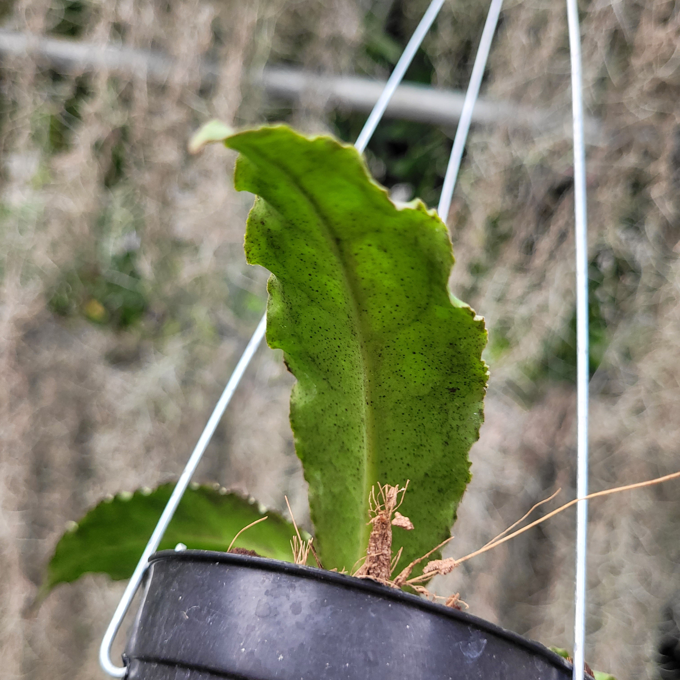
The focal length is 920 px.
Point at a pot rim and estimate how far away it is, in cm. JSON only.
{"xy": [363, 587], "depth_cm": 23.7}
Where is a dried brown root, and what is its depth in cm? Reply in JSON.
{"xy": [383, 533], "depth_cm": 26.0}
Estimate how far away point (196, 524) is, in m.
0.317
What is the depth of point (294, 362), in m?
0.280
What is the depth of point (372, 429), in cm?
27.9
